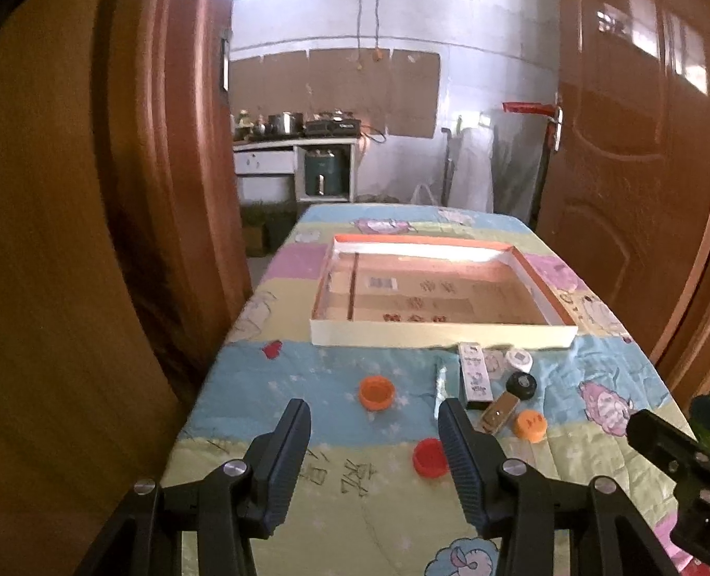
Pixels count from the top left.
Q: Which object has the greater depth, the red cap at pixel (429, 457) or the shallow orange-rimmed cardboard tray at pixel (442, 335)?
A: The shallow orange-rimmed cardboard tray is the farther one.
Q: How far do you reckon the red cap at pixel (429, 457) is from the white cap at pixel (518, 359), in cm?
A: Close to 14.7 cm.
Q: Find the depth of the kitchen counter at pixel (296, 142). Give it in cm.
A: 162.7 cm, roughly.
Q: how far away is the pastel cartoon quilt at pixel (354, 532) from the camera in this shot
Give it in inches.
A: Depth: 6.4 in.
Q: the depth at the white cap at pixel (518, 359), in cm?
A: It's 28.6 cm away.
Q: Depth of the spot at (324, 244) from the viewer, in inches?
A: Roughly 21.7 in from the viewpoint.
